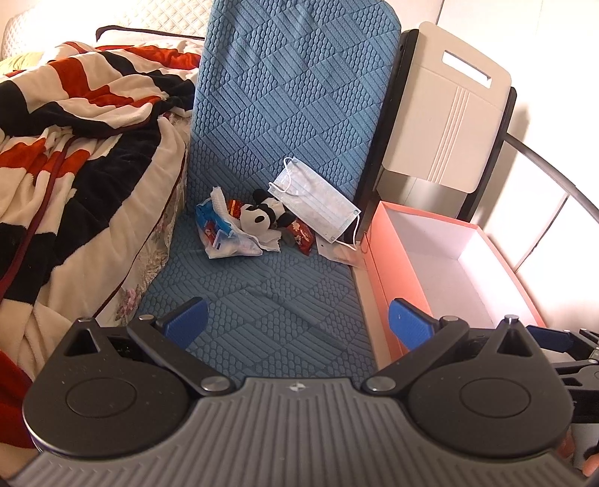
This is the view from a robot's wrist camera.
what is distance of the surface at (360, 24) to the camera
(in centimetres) 39.8 centimetres
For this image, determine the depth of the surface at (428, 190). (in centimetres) 110.2 centimetres
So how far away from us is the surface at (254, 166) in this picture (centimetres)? 54.8 centimetres
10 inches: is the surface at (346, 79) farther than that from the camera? yes
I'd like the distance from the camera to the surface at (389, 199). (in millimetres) 1457 millimetres
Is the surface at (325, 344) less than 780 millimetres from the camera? yes
